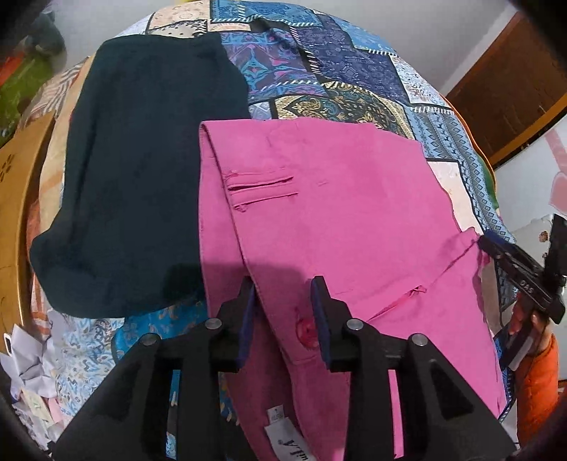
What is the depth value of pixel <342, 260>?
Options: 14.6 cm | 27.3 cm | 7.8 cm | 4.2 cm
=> 14.6 cm
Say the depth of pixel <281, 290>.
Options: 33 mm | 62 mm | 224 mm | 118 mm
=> 118 mm
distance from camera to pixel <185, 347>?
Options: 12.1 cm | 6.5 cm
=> 6.5 cm
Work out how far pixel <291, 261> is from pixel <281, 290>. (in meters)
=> 0.020 m
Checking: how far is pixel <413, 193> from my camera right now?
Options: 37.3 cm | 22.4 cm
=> 22.4 cm
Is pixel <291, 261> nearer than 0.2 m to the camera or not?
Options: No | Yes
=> Yes
